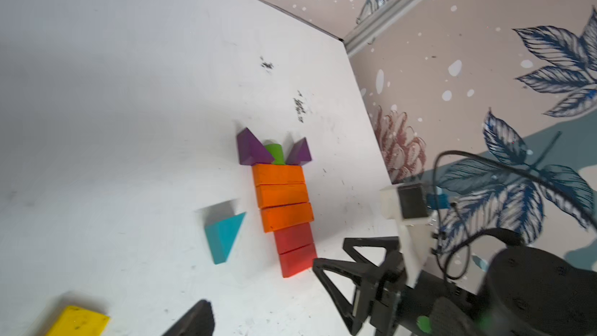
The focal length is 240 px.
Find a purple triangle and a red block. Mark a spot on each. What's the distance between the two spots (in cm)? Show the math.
Purple triangle: at (254, 154), depth ≈ 32.8 cm
Red block: at (298, 260), depth ≈ 34.5 cm
Difference in the image plane ≈ 15.0 cm
Depth difference = 34.5 − 32.8 = 1.7 cm
Distance = √(difference in the image plane² + depth difference²) = √(15.0² + 1.7²) = 15.1 cm
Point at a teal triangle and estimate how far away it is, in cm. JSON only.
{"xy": [223, 231], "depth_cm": 26.3}
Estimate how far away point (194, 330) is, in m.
0.082
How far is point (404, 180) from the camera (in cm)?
71.7
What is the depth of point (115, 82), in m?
0.256
